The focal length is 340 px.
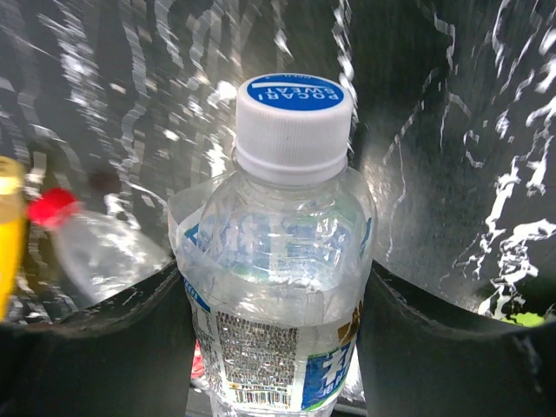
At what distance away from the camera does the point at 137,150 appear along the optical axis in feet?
0.85

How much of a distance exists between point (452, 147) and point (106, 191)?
265 millimetres

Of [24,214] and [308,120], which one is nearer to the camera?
[308,120]

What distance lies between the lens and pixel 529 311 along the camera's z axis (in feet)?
0.80

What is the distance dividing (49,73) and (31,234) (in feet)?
0.57

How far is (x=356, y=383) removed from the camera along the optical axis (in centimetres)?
32.4

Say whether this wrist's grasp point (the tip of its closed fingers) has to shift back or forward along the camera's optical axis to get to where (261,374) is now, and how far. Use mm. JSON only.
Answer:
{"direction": "back", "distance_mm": 30}

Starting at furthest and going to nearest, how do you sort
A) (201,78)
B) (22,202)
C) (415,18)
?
(22,202)
(201,78)
(415,18)

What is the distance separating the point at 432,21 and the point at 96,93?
8.84 inches

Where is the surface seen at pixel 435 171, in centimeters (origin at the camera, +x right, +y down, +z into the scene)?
(9.7, -2.6, 21.3)

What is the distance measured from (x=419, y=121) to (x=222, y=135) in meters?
0.13

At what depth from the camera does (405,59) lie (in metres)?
0.19

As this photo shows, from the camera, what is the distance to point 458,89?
7.46 inches

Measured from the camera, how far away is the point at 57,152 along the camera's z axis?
0.28 m

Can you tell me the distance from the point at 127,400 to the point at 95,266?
30.2 centimetres

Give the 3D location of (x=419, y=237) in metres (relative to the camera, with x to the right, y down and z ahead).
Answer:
(0.096, 0.018, 0.238)

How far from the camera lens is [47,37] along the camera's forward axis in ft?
0.77

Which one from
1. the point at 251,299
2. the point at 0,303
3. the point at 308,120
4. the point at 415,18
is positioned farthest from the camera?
the point at 0,303

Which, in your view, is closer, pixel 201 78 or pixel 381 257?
pixel 201 78

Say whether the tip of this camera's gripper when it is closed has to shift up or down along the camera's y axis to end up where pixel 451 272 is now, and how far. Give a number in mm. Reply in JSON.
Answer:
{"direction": "down", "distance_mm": 24}

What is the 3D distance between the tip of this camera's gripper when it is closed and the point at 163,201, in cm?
16.0

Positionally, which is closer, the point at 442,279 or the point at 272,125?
the point at 272,125

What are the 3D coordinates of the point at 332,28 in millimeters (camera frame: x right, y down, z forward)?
(29, -104, 190)

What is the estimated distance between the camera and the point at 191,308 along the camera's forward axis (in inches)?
4.64

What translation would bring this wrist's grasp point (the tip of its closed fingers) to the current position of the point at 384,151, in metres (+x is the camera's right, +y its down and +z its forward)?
(0.067, -0.058, 0.066)

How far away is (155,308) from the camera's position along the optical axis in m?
0.09

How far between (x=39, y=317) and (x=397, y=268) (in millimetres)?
415
